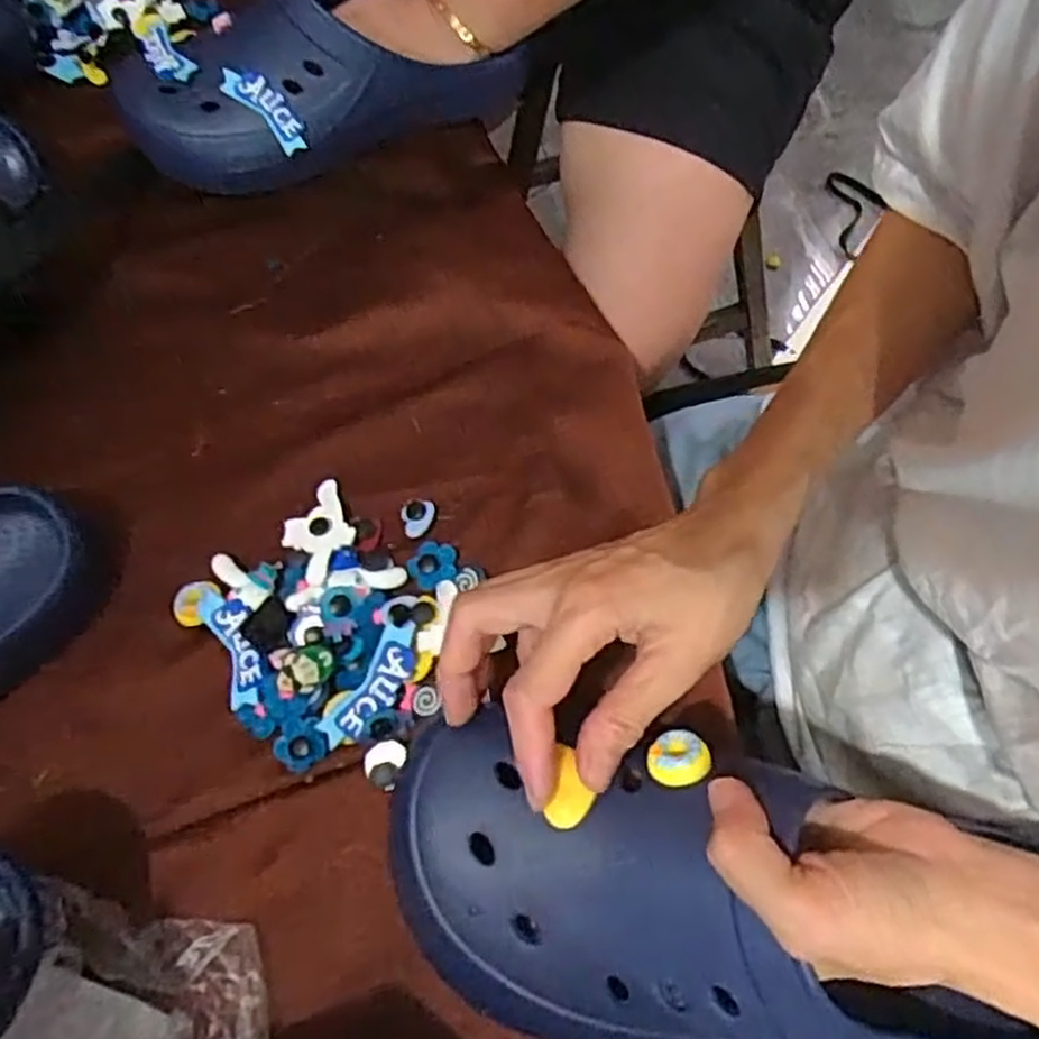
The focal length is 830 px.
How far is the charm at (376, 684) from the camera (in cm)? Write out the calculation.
Endpoints: (415, 629), (328, 744)
Physical size ≈ 6.9 cm
Apparent size = √((415 - 328)² + (744 - 629)²) = 144 px
Depth = focal length × physical size / apparent size = 830 × 6.9 / 144 = 39.8 cm
